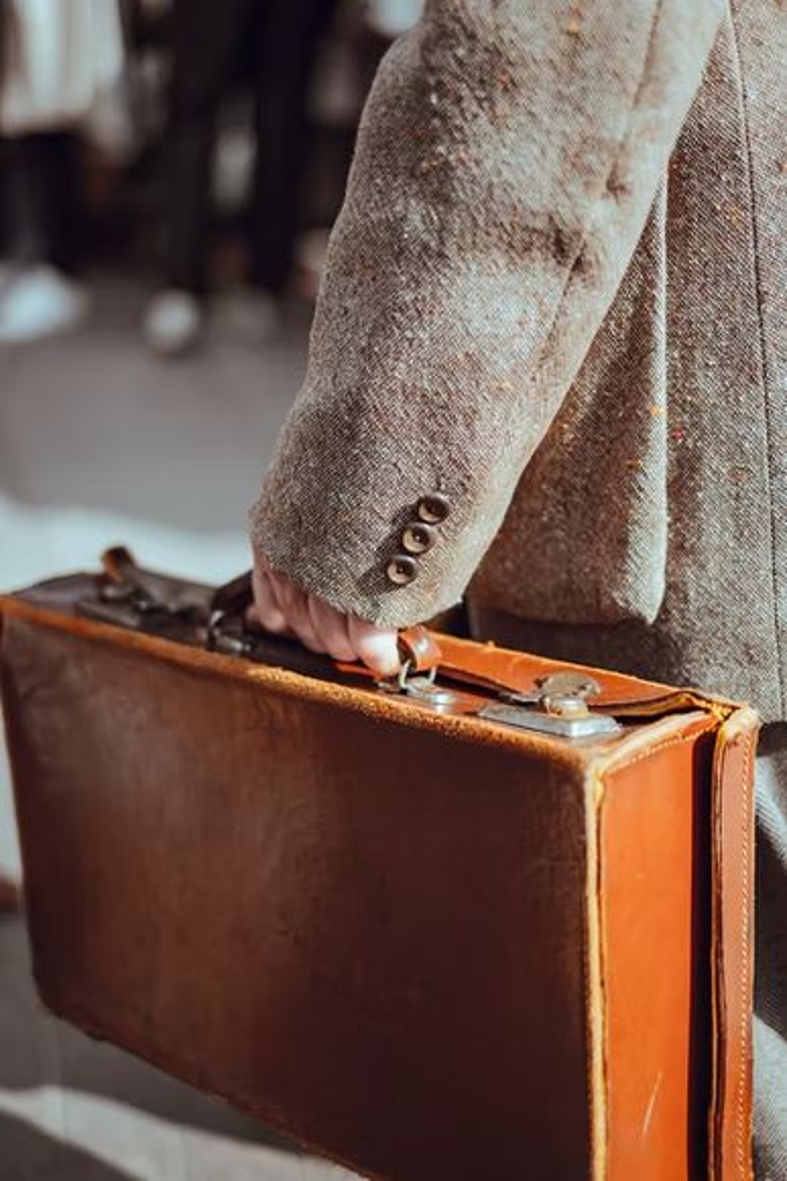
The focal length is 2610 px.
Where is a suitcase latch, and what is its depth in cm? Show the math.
Position in the image: (554, 708)
Opposite edges: (485, 706), (619, 724)
Apparent span = √((619 - 485)² + (724 - 706)²) = 135 px
Actual span ≈ 6.3 cm
Distance from the camera = focal length · actual span / apparent span = 2610 · 6.3 / 135 = 121.8 cm
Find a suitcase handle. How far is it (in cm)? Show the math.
Position in the image: (245, 596)
Opposite edges: (212, 598), (440, 655)
Apparent span = √((440 - 212)² + (655 - 598)²) = 235 px
Actual span ≈ 11.5 cm
Distance from the camera = focal length · actual span / apparent span = 2610 · 11.5 / 235 = 127.7 cm
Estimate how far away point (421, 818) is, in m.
1.241
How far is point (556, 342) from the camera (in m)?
1.195
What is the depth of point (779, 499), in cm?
125.6
